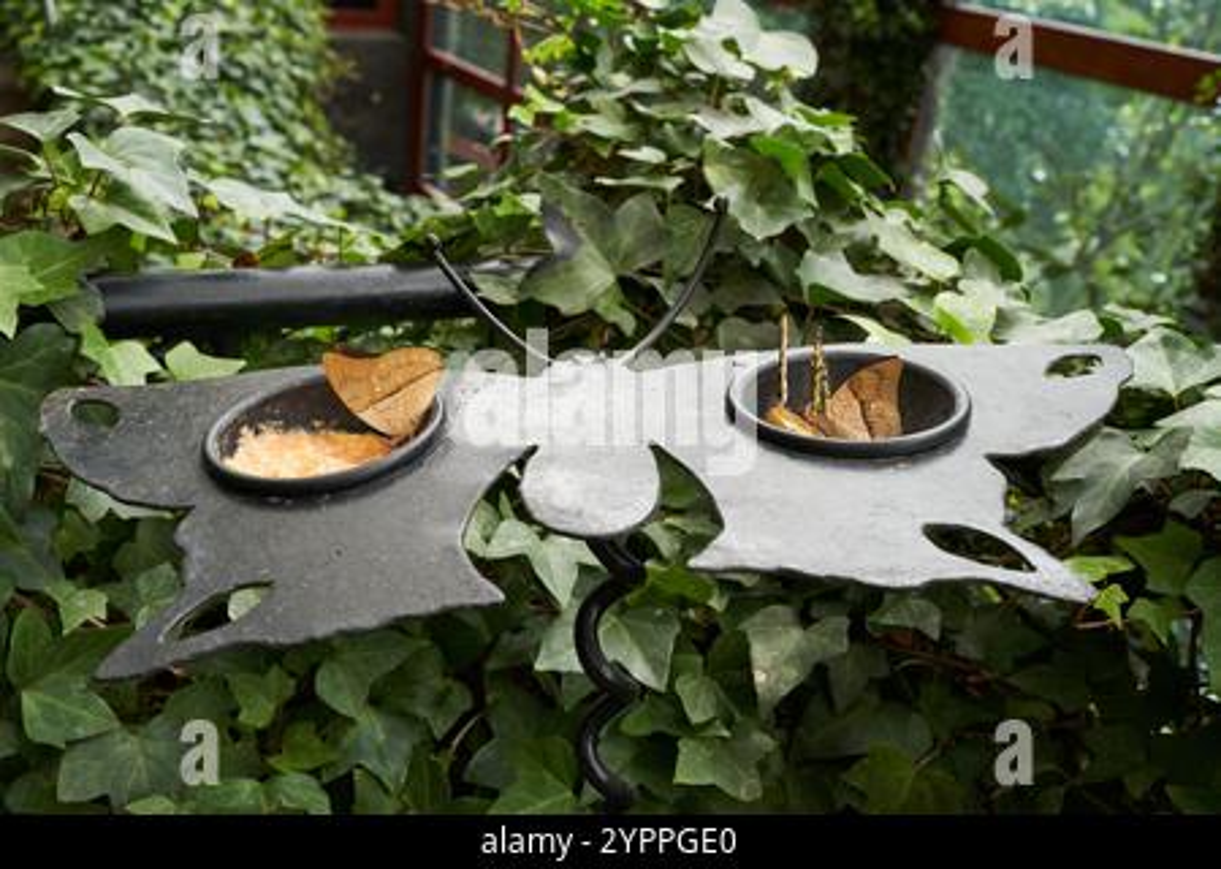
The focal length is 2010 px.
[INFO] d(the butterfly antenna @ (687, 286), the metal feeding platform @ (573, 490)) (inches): 13
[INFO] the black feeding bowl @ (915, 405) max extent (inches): 5
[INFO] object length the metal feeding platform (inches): 18
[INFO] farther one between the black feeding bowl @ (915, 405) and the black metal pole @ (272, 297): black metal pole
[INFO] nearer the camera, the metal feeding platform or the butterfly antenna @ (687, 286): metal feeding platform
